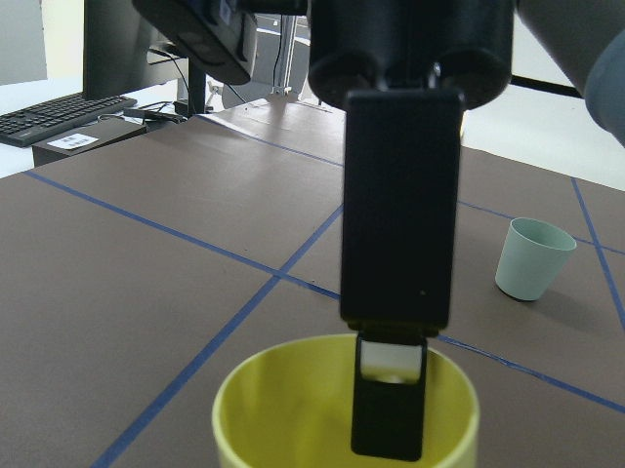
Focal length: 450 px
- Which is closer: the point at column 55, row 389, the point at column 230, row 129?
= point at column 55, row 389
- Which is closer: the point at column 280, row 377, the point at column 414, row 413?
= point at column 414, row 413
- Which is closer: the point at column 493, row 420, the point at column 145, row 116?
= point at column 493, row 420
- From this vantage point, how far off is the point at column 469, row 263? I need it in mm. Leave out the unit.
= 626
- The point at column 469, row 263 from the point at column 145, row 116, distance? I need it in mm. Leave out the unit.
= 797
